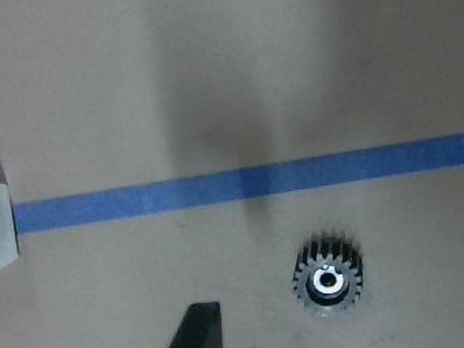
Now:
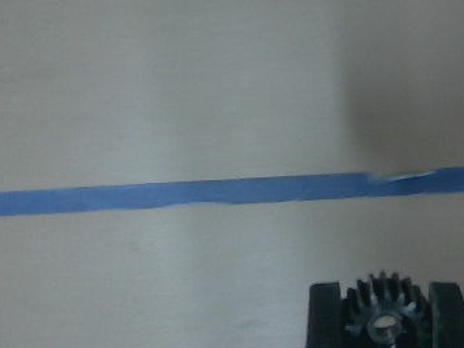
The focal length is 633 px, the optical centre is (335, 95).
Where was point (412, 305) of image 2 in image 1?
moved
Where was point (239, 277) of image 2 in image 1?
out of view
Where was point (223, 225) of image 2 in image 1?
out of view
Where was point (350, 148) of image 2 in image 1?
out of view
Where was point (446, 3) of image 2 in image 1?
out of view
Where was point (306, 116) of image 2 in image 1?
out of view
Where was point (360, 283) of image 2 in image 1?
moved
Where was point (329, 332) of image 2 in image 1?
on the gripper
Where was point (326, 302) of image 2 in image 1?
on the gripper
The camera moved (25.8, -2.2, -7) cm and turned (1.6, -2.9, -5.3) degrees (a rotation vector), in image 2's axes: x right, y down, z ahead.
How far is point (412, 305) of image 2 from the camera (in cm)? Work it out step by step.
Match in image 1: it moved, so can't triangulate
Estimated depth ≈ 14.5 cm
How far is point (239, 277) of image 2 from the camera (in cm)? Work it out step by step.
Match in image 1: out of view, so can't triangulate
Estimated depth ≈ 24.9 cm
